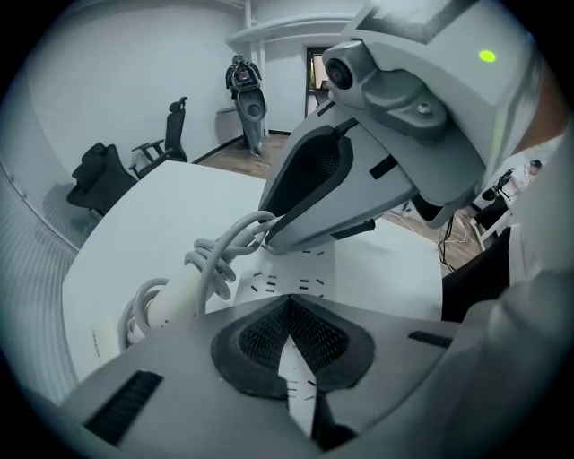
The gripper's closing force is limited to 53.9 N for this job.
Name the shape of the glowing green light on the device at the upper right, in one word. Oval
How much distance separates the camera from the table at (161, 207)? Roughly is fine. Around 22cm.
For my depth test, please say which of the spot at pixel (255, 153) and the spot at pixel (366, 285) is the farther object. The spot at pixel (255, 153).
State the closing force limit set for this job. 53.9 N
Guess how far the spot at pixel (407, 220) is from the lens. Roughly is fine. Around 117cm.
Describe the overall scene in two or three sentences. A wide-angle view shows a room with pale walls and a white table in the middle. Two light grey gripper-like devices with dark textured jaws are in the foreground, near a coiled grey cable. Black office chairs stand beyond the table, and part of a person is visible at the right.
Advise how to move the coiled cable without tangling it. Lift the whole coil gently together.
